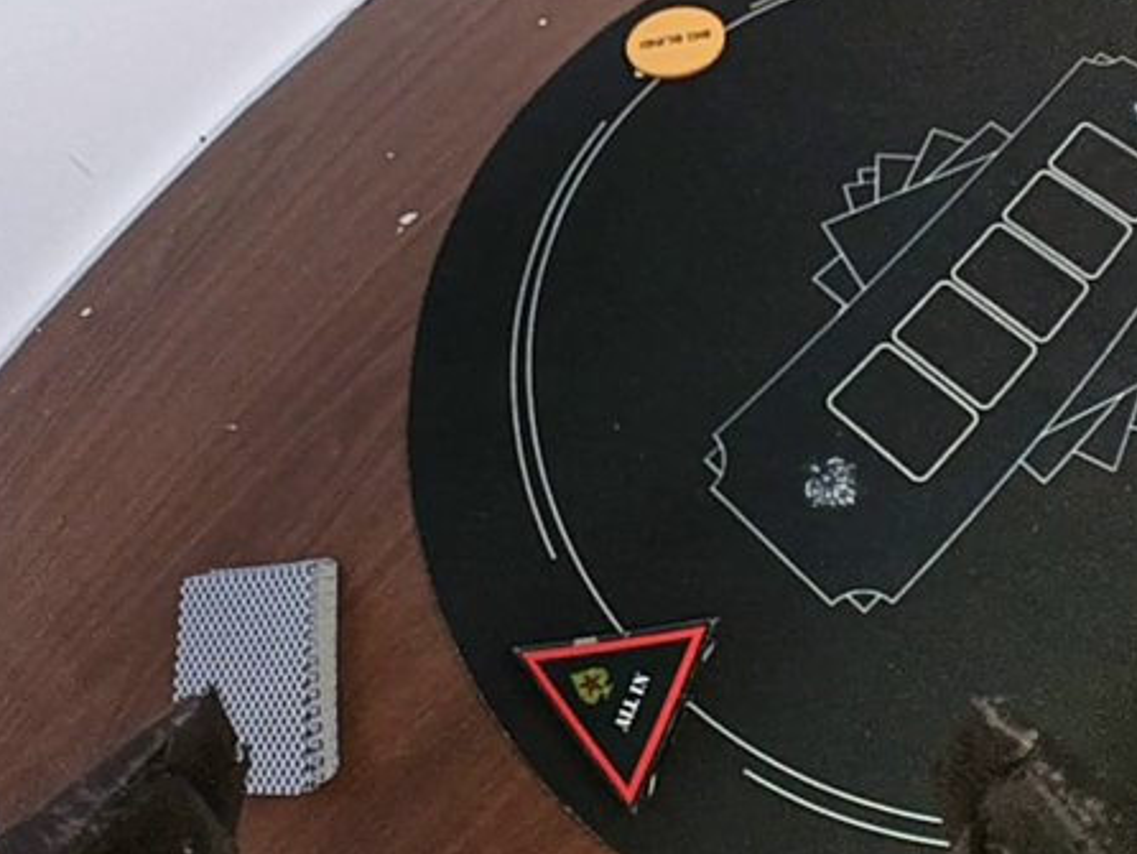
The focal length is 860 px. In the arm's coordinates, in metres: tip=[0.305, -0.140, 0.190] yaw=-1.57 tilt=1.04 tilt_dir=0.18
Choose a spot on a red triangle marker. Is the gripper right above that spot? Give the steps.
Red triangle marker: pixel (618, 687)
Spot straight below the gripper: (751, 792)
Gap right in the image ≈ -0.040 m
Gap up in the image ≈ 0.036 m
Image right, in the arm's axes = (cos(yaw), sin(yaw)) = (cos(-1.57), sin(-1.57)) = (0.001, -1.000)
Image up, in the arm's axes = (-sin(yaw), cos(yaw)) = (1.000, 0.001)
Move = gap right × image right + gap up × image up = -0.040 × (0.001, -1.000) + 0.036 × (1.000, 0.001) = (0.036, 0.040) m
Goal = tip + move = (0.305, -0.140) + (0.036, 0.040) = (0.341, -0.100) m
Length of the move = √(0.036² + 0.040²) = 0.054 m
Lined up (within 0.02 m)? 0.054 ≥ 0.02, so no
